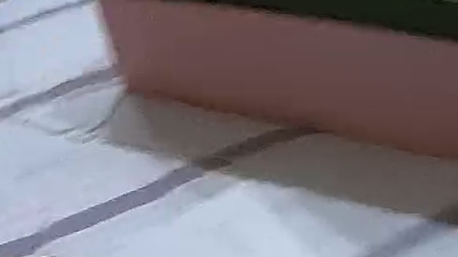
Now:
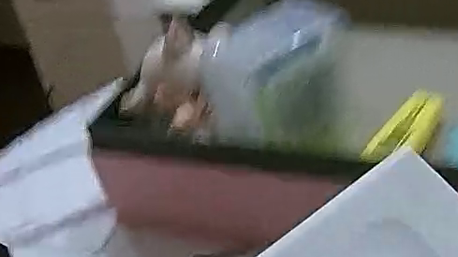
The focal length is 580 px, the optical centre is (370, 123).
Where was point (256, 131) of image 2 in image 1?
out of view
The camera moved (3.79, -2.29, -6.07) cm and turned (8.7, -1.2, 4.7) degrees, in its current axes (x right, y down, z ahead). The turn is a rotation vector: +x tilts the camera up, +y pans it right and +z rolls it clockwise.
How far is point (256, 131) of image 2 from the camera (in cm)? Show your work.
Match in image 1: out of view, so can't triangulate
Depth ≈ 23.6 cm
